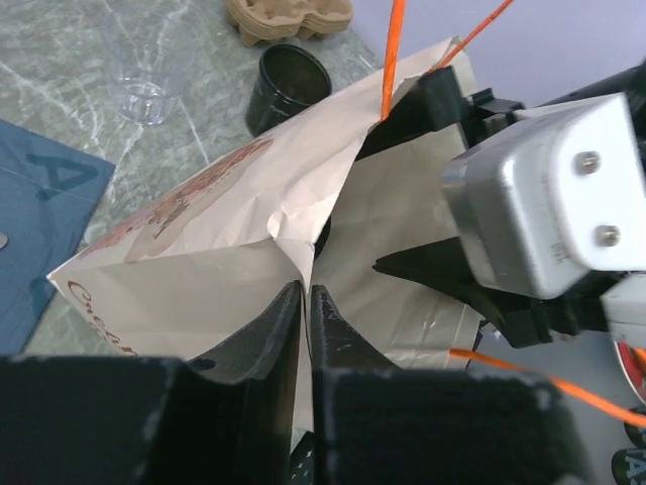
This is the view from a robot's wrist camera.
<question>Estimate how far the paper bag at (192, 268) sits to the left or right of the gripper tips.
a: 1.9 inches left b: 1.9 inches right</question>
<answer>a</answer>
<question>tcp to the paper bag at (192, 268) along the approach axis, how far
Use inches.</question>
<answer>0.6 inches</answer>
